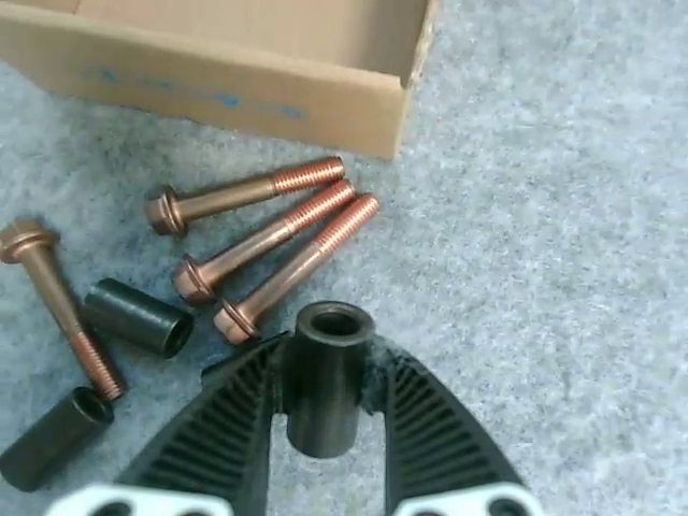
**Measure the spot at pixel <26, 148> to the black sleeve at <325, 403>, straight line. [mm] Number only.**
172

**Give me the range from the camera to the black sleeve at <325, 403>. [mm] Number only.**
115

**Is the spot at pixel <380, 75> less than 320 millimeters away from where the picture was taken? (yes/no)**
Yes

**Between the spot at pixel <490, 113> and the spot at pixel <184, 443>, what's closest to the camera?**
spot at pixel <184, 443>

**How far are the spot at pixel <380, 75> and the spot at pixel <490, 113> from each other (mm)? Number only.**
72

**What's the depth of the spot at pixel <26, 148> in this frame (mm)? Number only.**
199

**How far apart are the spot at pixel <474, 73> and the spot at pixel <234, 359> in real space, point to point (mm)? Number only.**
145

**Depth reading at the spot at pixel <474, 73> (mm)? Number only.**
197

